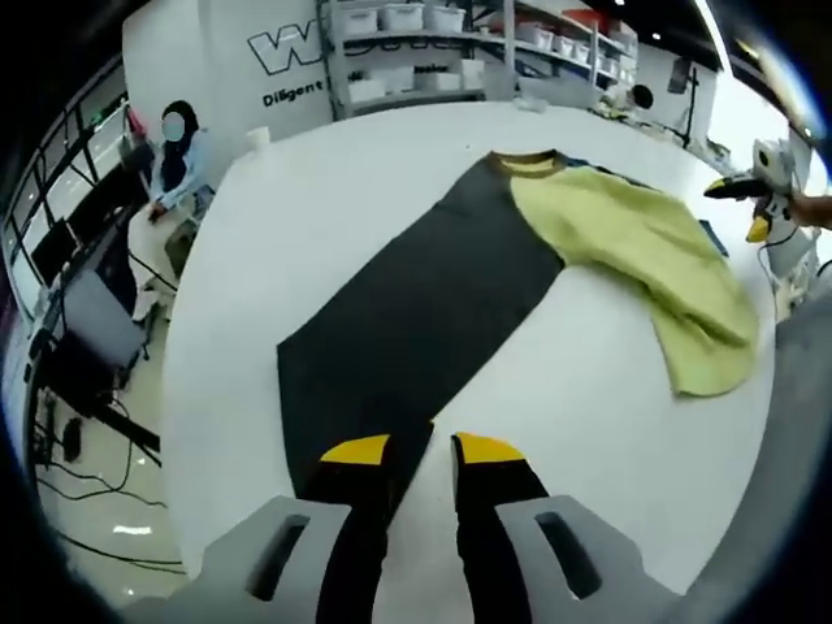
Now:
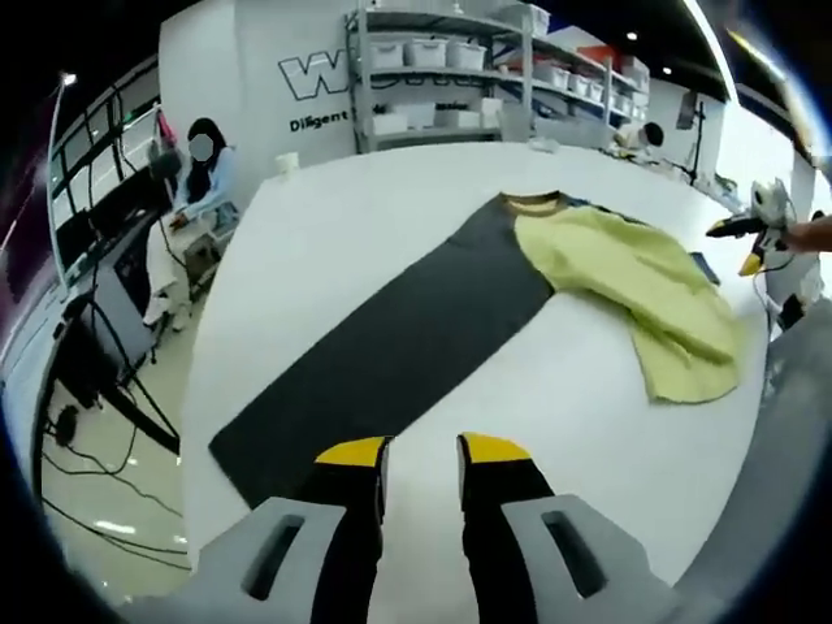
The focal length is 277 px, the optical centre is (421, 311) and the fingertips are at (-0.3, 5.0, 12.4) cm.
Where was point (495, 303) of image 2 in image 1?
[499, 276]
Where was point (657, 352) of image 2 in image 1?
[676, 335]
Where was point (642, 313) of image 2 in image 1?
[660, 291]
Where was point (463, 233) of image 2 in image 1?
[453, 197]
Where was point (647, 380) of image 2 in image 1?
[669, 369]
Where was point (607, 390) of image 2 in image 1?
[629, 382]
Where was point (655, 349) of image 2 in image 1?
[675, 330]
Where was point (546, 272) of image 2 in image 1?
[553, 242]
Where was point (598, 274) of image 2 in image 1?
[612, 245]
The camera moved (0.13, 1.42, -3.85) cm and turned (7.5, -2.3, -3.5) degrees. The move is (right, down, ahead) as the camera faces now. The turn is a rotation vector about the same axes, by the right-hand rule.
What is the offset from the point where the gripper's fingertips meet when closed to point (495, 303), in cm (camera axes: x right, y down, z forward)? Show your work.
Same point in image 1: (499, 276)
Lens distortion: small
Corrected for the turn = (499, 276) rotated by (-7.5, 2.3, 3.5) degrees = (511, 317)
Parallax in x = 511 - 495 = 16 px
Pixels from centre = 511 - 421 = 90 px
Depth = (focal length * move right - pixels from centre * move ahead) / parallax = (277 * 0.13 - 90 * (-3.85)) / 16 = (36.01 - (-346.5)) / 16 = 382.51 / 16 = 23.9 cm
Right of the camera ≈ 6.6 cm
Down from the camera ≈ -0.7 cm
From the fingertips = (right, down, depth) - fingertips = (6.6, -0.7, 23.9) - (-0.3, 5.0, 12.4) = (6.9, -5.7, 11.5) cm
Is that point where the fingertips would close? no
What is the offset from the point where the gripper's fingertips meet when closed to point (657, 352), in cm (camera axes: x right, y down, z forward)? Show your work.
Same point in image 1: (676, 335)
Lens distortion: too large to triangulate
Depth ≈ 17.9 cm
Right of the camera ≈ 21.1 cm
Down from the camera ≈ 3.7 cm
From the fingertips = (right, down, depth) - fingertips = (21.1, 3.7, 17.9) - (-0.3, 5.0, 12.4) = (21.4, -1.3, 5.5) cm
Is that point where the fingertips would close? no
